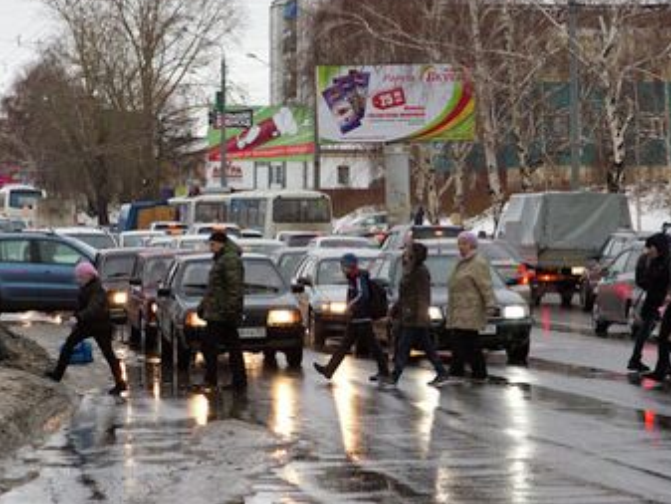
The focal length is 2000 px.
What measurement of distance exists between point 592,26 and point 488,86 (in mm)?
6119

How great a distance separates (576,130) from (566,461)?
4040 centimetres

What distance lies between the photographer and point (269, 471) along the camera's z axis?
1402 centimetres

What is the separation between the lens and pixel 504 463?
14.5 m

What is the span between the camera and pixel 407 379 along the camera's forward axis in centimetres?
2363

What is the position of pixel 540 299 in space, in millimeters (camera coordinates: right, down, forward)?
(4703, 1097, 45884)

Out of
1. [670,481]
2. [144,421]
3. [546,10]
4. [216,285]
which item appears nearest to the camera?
[670,481]

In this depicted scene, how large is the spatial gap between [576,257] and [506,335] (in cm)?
1908

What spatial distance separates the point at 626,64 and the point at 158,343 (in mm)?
41997

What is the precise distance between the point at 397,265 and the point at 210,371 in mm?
6737

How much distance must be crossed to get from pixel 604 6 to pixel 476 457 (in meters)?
52.8

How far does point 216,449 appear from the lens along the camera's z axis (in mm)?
15617

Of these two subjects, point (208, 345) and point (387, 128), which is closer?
point (208, 345)

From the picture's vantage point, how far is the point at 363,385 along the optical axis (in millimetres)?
22654

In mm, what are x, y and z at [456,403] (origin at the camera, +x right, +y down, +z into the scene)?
(1209, 1507, 19891)

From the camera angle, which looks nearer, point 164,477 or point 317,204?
point 164,477

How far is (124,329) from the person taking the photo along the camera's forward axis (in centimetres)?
3760

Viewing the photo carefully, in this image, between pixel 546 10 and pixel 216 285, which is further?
pixel 546 10

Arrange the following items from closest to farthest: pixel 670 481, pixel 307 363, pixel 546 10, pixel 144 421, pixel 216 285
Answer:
pixel 670 481 → pixel 144 421 → pixel 216 285 → pixel 307 363 → pixel 546 10

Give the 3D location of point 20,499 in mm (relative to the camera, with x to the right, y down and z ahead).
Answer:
(-2030, 1593, 12826)

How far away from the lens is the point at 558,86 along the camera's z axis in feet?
259

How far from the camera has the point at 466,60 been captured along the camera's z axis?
70.3 meters

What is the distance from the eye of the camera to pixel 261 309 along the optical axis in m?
26.0
